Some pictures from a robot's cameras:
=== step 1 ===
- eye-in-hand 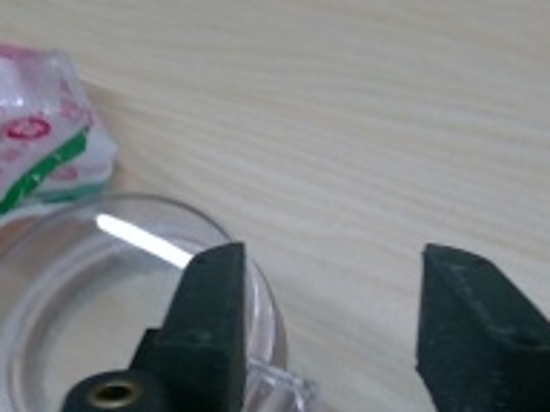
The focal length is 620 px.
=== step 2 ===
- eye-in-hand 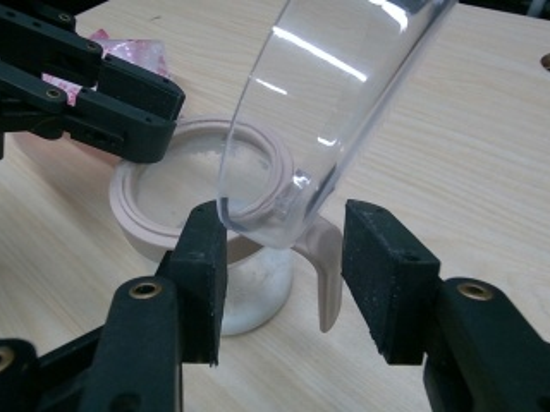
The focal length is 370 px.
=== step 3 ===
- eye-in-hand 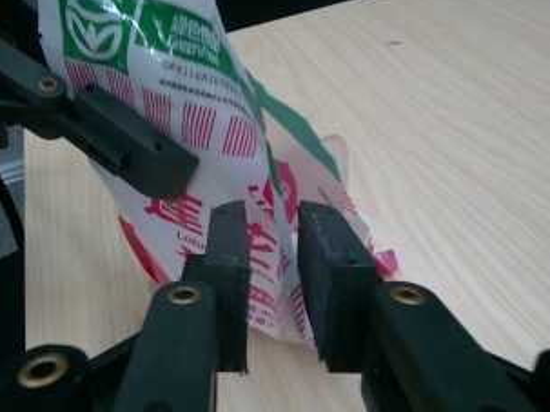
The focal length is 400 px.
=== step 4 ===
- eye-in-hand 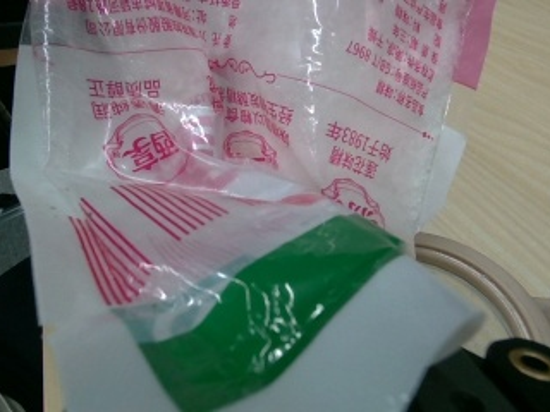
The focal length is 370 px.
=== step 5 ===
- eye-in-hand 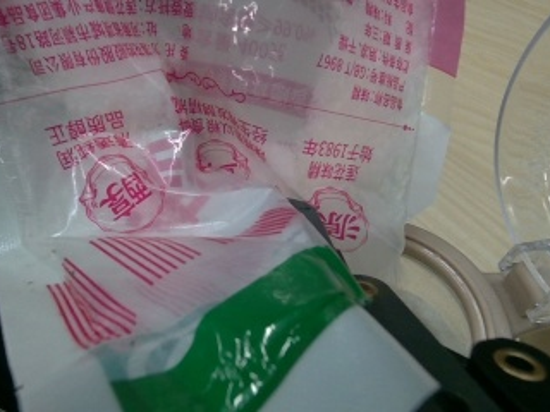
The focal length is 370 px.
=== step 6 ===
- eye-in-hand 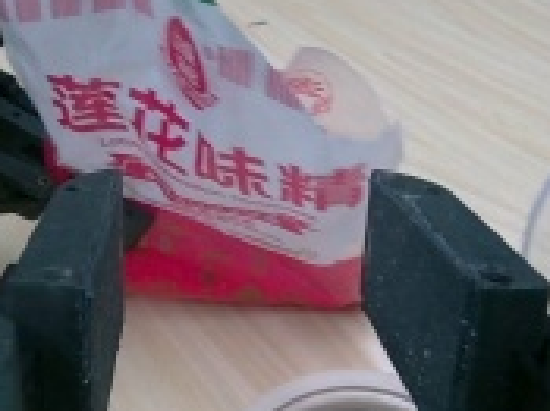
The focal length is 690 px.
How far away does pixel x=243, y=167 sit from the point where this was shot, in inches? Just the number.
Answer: 8.4
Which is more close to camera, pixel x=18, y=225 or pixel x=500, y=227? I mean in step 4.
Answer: pixel x=500, y=227
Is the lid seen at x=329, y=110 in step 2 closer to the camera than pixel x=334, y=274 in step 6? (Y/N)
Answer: Y
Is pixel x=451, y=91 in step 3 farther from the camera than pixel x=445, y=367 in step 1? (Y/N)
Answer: Y
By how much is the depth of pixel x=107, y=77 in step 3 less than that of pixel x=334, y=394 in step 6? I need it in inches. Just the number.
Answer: 6.4
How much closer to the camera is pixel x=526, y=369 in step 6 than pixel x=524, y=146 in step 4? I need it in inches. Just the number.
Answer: 7.3
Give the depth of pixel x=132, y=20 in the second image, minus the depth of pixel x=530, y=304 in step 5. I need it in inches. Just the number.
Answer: 14.3
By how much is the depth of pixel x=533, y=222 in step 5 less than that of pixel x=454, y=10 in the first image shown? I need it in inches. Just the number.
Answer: 10.3
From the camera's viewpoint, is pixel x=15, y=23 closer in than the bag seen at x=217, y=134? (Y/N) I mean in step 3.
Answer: N
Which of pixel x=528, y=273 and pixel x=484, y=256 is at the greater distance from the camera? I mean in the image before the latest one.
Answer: pixel x=484, y=256
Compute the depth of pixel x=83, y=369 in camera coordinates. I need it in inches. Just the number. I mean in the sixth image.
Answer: 2.8
